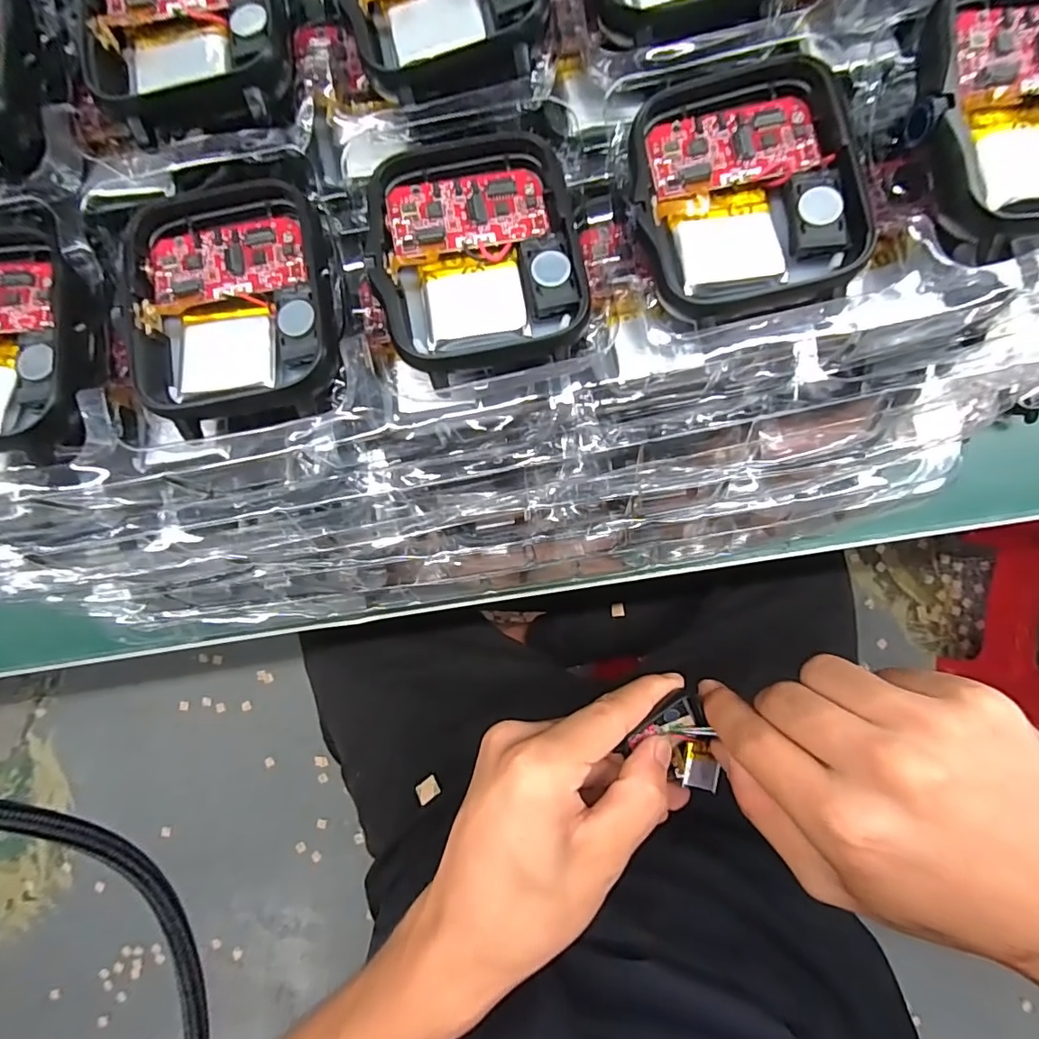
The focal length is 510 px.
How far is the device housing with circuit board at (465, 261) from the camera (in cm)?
9.7
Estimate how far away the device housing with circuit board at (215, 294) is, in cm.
9.7
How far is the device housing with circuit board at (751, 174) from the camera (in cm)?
9.3
